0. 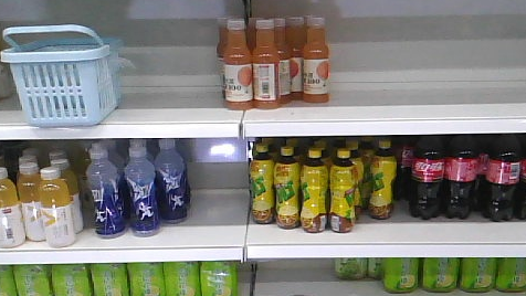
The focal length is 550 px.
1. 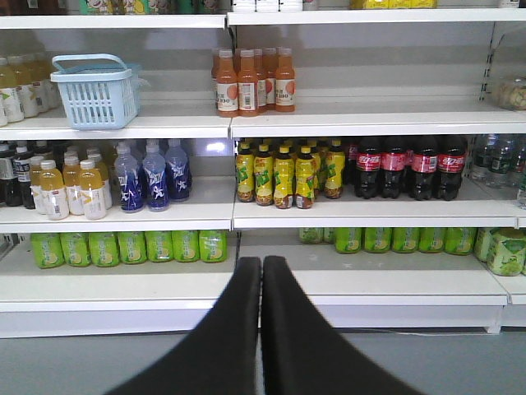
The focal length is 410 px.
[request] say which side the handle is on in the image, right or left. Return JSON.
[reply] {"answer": "left"}
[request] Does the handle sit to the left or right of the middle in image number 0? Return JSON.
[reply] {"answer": "left"}
